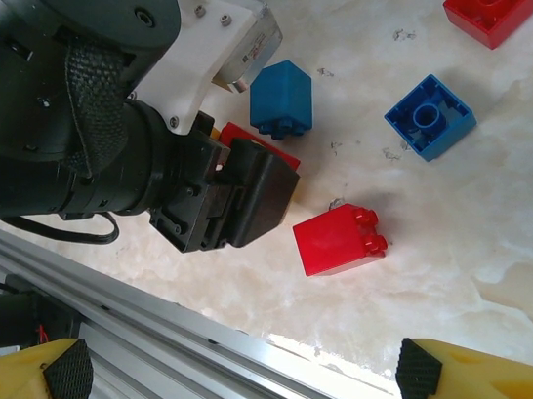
If I'm looking into the lens and want the blue lego at (430,118) moved next to the red block at (339,240), do I move it to my left or right? right
Which horizontal direction in the camera image points from the red block at (339,240) toward the blue lego at (430,118): right or left? right
If this photo were rotated 180 degrees, which would then sit nearer the bottom edge, the red block at (339,240) or the blue lego at (430,118)? the blue lego
